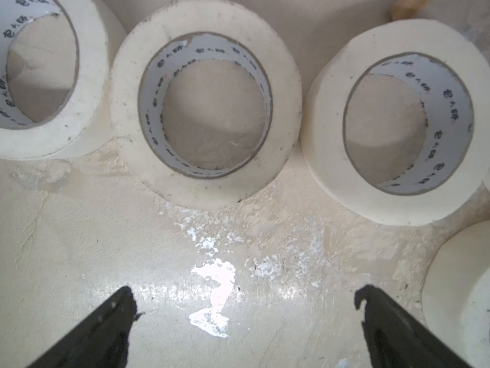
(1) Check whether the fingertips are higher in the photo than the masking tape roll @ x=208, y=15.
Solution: No.
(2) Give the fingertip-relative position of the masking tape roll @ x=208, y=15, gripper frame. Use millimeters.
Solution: Left by 25 mm, up by 100 mm and forward by 97 mm.
